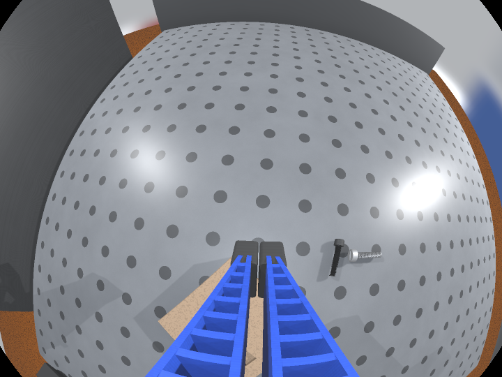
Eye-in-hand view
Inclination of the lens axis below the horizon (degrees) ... 68
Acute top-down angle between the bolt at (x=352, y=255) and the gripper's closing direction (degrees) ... 4
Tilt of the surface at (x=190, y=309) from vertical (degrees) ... 90
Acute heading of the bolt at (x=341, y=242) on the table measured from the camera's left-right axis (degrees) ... 73
